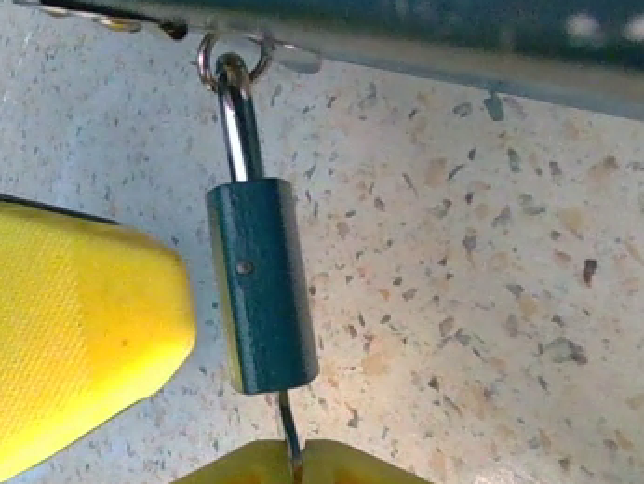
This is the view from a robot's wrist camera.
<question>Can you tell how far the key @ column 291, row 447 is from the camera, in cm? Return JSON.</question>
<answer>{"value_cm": 9}</answer>
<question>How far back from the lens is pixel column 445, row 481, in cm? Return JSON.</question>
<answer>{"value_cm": 12}</answer>
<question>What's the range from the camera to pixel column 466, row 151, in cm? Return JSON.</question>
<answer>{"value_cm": 12}</answer>
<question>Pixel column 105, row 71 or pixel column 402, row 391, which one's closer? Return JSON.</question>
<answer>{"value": "pixel column 402, row 391"}</answer>
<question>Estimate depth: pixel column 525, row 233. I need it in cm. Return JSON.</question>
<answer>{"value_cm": 11}</answer>
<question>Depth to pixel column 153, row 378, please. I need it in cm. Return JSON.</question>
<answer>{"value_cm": 12}</answer>
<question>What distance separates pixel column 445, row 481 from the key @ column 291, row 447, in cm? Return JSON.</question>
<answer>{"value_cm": 4}</answer>
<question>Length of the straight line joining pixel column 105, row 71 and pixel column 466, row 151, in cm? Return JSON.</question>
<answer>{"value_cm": 13}</answer>
